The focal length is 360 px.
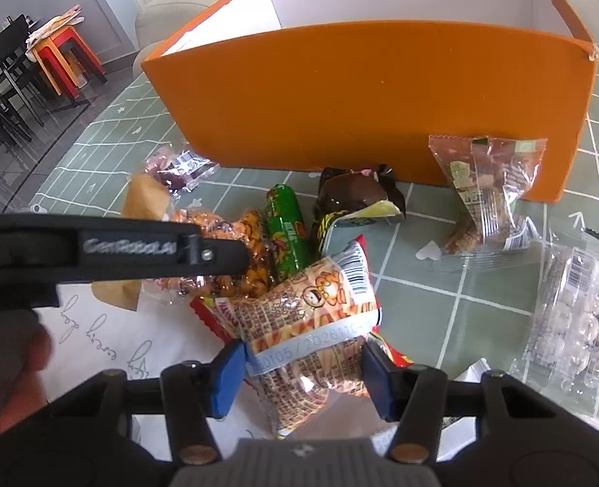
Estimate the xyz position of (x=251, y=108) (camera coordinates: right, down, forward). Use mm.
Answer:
(-33, -93, 236)

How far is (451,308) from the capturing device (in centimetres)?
18.3

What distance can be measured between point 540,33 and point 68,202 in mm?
481

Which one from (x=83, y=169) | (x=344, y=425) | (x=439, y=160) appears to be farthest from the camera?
(x=83, y=169)

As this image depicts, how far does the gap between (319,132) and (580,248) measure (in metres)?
0.186

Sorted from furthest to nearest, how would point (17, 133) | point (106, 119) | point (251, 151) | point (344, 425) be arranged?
point (17, 133)
point (106, 119)
point (251, 151)
point (344, 425)

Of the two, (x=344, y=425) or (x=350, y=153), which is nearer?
(x=344, y=425)

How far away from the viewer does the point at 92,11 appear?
1.687 meters

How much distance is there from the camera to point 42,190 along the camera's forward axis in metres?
0.443

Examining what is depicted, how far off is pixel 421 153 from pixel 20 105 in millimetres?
3422

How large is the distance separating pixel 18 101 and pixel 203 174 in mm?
3192

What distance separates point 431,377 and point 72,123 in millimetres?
2415

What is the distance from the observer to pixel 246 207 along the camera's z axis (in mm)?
273

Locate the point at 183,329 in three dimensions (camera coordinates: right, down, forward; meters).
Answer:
(-0.077, 0.056, 0.226)

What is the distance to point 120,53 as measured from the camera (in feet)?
6.475

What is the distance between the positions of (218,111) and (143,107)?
0.289 m

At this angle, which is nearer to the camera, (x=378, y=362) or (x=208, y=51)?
(x=378, y=362)

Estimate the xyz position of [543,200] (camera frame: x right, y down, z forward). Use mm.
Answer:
(159, -31, 197)

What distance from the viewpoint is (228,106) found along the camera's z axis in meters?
0.242

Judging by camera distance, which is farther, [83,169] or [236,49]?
[83,169]

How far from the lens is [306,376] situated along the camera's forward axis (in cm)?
13.0

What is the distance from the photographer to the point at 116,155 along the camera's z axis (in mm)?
404

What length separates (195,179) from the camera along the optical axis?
0.292 metres
